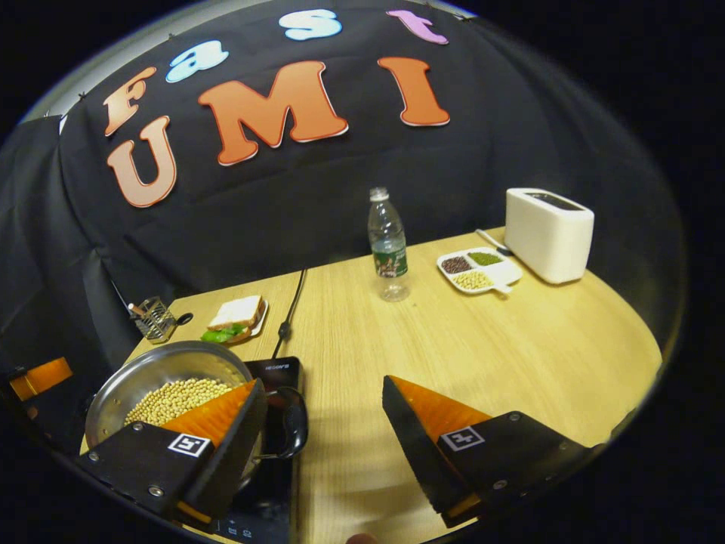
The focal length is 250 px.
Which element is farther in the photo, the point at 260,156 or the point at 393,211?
the point at 260,156

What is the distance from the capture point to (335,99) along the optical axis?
48.6 centimetres

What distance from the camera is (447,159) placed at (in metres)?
0.621

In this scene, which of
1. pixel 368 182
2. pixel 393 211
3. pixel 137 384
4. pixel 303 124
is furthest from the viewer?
pixel 368 182

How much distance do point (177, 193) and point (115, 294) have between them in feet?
1.516

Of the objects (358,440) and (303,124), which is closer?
(358,440)

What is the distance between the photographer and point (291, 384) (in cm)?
25.3

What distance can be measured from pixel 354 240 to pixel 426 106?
52.7 cm

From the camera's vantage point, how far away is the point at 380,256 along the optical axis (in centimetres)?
41.8

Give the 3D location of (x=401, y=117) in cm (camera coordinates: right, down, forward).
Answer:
(13.3, -48.5, 54.1)

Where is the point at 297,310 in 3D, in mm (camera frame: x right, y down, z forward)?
(-132, 90, 480)

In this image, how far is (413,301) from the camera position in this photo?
452 mm

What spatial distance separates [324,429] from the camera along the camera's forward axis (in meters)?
0.234

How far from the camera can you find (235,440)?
0.069 m

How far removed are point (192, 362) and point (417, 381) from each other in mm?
303

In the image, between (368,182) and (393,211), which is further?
(368,182)

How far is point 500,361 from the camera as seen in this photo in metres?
0.281

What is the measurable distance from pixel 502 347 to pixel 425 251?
1.226ft

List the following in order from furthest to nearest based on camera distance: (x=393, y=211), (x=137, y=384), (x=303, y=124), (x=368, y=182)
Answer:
1. (x=368, y=182)
2. (x=303, y=124)
3. (x=393, y=211)
4. (x=137, y=384)

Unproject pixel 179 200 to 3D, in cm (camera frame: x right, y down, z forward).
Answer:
(-51.7, -24.5, 52.3)

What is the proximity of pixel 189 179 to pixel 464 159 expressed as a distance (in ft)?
2.668

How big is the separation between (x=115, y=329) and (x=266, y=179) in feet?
2.573

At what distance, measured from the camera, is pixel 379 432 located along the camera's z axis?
223mm
